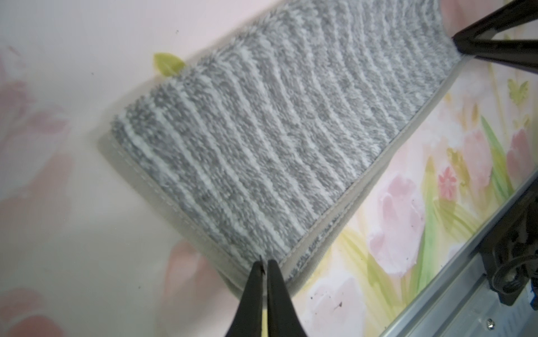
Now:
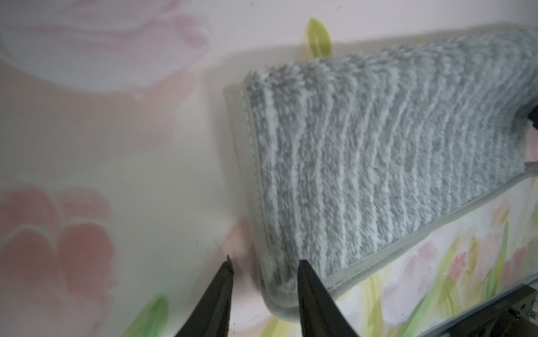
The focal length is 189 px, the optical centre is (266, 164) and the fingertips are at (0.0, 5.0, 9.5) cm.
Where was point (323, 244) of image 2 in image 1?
[265, 223]
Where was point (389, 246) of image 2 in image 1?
[347, 192]
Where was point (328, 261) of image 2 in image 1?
[282, 234]
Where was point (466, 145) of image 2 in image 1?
[379, 67]
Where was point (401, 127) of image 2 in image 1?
[292, 88]
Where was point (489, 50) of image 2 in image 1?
out of view
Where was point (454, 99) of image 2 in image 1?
[331, 38]
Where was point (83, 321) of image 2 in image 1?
out of view
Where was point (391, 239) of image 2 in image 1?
[343, 186]
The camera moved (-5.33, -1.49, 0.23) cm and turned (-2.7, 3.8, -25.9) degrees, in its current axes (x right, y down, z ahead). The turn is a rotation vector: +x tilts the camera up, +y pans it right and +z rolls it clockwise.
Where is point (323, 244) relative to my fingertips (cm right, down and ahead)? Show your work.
In image 1: (265, 223)
Lens distortion: small
Without the rotation = (265, 223) rotated by (2.7, -3.8, 25.9) degrees = (229, 205)
Shift in x = 229 - 323 = -94 px
Pixels from centre = 229 - 266 = -37 px
Depth = (focal length * move right - pixels from centre * move ahead) / shift = (189 * (-5.33) - (-37) * 0.23) / (-94) = (-1007.37 - (-8.51)) / (-94) = -998.86 / (-94) = 10.6 cm
Right of the camera: about 3.2 cm
Down from the camera: about 4.2 cm
Offset = (right, down, depth) - fingertips = (3.2, 4.2, 10.6) - (0.0, 5.0, 9.5) = (3.2, -0.8, 1.1) cm
Between the fingers? maybe
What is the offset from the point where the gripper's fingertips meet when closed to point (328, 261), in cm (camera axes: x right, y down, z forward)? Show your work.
In image 1: (282, 234)
Lens distortion: small
Without the rotation = (282, 234) rotated by (2.7, -3.8, 25.9) degrees = (240, 222)
Shift in x = 240 - 328 = -88 px
Pixels from centre = 240 - 266 = -26 px
Depth = (focal length * move right - pixels from centre * move ahead) / shift = (189 * (-5.33) - (-26) * 0.23) / (-88) = (-1007.37 - (-5.98)) / (-88) = -1001.39 / (-88) = 11.4 cm
Right of the camera: about 3.8 cm
Down from the camera: about 5.4 cm
Offset = (right, down, depth) - fingertips = (3.8, 5.4, 11.4) - (0.0, 5.0, 9.5) = (3.8, 0.4, 1.9) cm
Between the fingers? maybe
